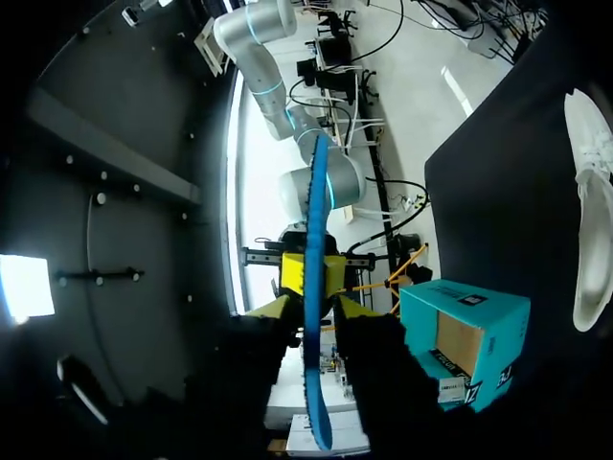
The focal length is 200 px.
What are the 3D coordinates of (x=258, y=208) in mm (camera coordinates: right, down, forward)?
(-876, -276, 3251)

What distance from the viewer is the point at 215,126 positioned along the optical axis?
10.701 feet

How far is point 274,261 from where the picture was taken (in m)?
0.218

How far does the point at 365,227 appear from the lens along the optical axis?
10.011 ft

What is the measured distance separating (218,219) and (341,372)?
3.333 metres

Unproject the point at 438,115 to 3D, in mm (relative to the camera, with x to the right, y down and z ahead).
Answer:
(1100, -950, 1303)

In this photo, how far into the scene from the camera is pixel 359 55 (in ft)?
8.133

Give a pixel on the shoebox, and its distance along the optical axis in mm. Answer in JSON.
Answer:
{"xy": [465, 335], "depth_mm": 382}

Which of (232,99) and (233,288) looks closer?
(233,288)

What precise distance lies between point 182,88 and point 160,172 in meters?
1.979

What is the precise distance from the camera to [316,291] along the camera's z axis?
0.084 meters

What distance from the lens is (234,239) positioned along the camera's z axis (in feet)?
9.612

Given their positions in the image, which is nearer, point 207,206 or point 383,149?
point 383,149

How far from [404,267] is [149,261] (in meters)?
3.346

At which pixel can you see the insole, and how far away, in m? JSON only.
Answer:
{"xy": [314, 287], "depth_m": 0.084}

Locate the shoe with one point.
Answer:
(592, 220)

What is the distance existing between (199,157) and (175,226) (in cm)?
136.0

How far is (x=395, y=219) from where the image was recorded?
9.486 feet

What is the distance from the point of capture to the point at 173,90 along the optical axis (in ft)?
7.722
